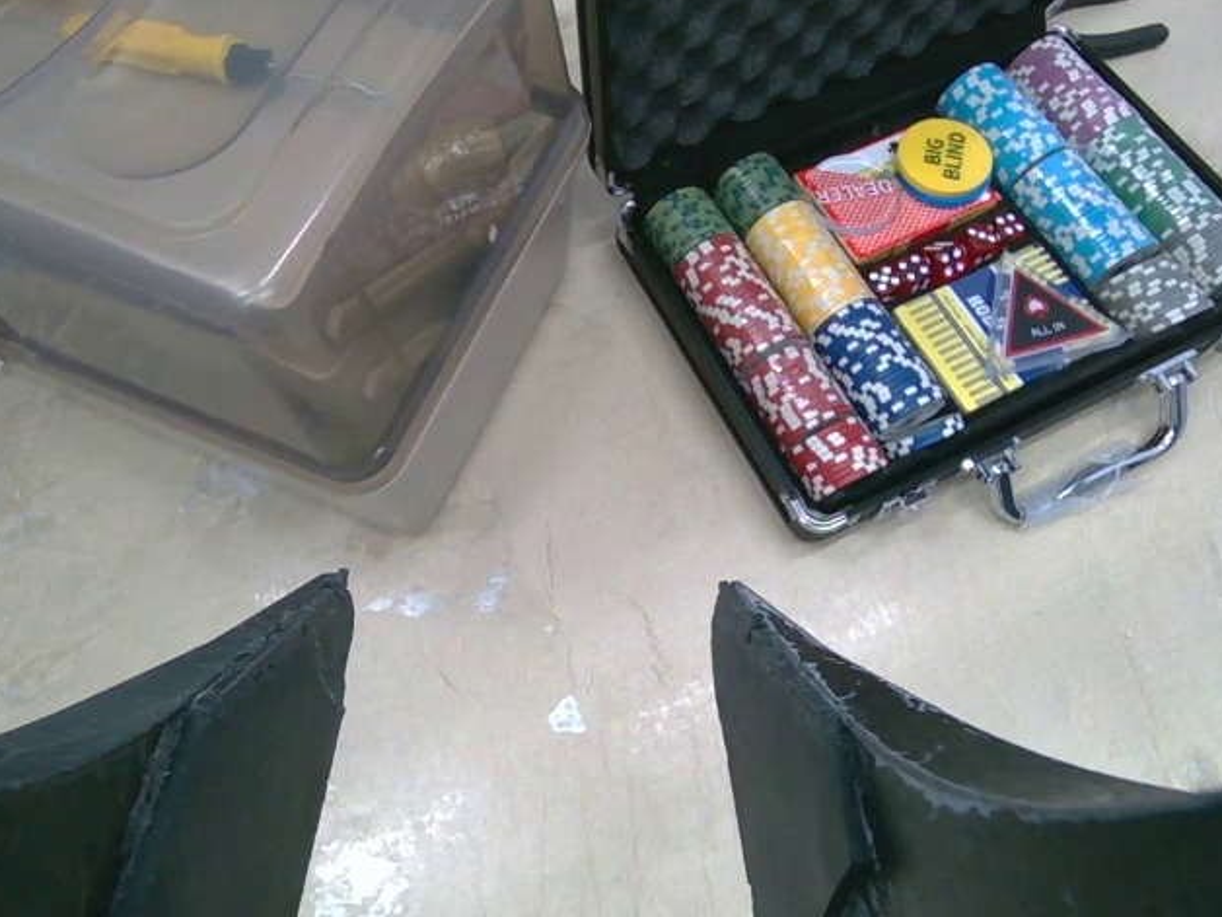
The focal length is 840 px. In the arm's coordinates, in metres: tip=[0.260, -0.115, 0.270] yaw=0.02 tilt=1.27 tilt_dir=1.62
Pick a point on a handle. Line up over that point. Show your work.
Handle: pixel (1094, 479)
Where the gripper would land: (594, 742)
Error right in the image ≈ 0.245 m
Error up in the image ≈ 0.119 m
Image right, in the arm's axes = (cos(yaw), sin(yaw)) = (cos(0.02), sin(0.02)) = (1.000, 0.020)
Image up, in the arm's axes = (-sin(yaw), cos(yaw)) = (-0.020, 1.000)
Move = error right * image right + error up * image up = 0.245 * (1.000, 0.020) + 0.119 * (-0.020, 1.000) = (0.243, 0.124) m
Goal = tip + move = (0.260, -0.115) + (0.243, 0.124) = (0.503, 0.009) m
Distance to move = sqrt(0.243^2 + 0.124^2) = 0.273 m
Lined up before the move (within 0.02 m)? 0.273 >= 0.02, so no
